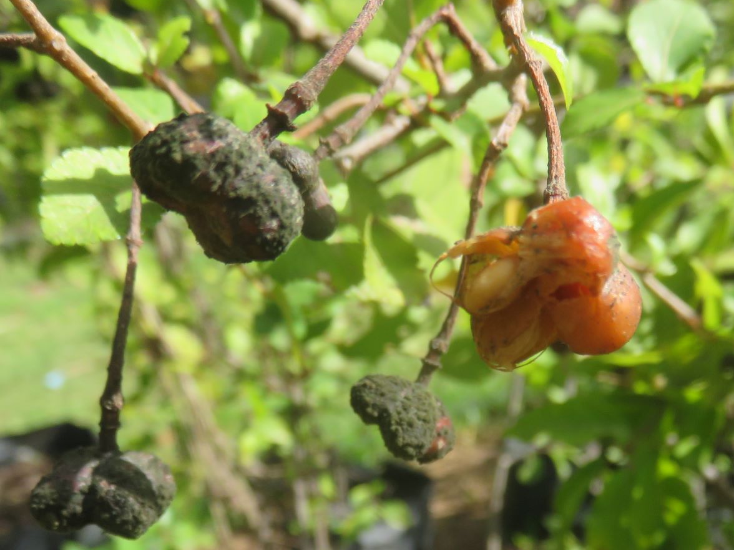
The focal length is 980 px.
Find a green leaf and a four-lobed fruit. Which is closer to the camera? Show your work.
Green leaf: pixel (88, 197), depth ≈ 11.7 cm
Four-lobed fruit: pixel (233, 187), depth ≈ 9.5 cm
Depths: 9.5 < 11.7
Answer: four-lobed fruit
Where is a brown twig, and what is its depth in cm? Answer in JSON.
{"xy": [474, 217], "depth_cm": 11.2}
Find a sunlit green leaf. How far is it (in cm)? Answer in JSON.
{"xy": [669, 35], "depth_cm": 15.6}
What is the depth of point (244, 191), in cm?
9.5
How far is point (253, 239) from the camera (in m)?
0.097
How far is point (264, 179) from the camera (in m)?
0.096
